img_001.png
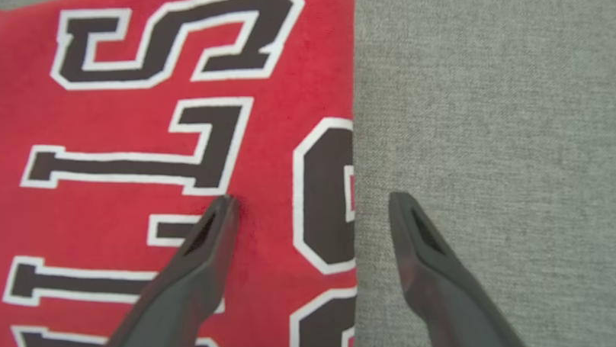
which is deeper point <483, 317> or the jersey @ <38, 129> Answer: jersey @ <38, 129>
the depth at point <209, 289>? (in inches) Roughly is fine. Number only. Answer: 3
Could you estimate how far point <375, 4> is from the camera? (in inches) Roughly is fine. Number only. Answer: 6
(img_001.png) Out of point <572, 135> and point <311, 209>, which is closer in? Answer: point <311, 209>
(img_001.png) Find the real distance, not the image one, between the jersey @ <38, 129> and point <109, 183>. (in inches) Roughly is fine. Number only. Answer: 1
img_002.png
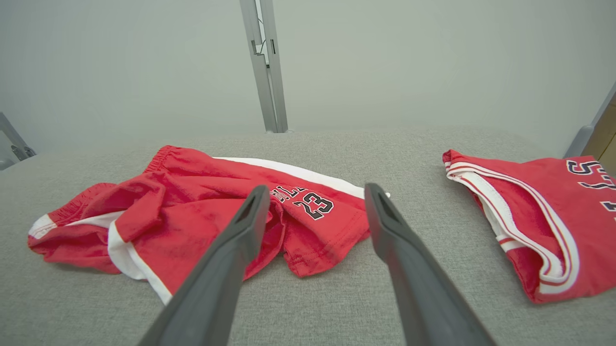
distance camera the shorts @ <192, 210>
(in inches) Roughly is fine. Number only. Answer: 9
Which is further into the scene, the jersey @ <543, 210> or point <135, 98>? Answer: point <135, 98>
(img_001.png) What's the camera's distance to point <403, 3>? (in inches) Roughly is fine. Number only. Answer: 6
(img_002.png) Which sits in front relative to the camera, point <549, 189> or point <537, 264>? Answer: point <537, 264>
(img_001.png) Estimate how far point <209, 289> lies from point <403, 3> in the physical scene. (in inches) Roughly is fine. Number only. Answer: 5
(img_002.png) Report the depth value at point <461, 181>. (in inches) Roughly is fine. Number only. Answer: 10
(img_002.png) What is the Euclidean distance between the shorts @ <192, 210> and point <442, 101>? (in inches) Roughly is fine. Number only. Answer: 29
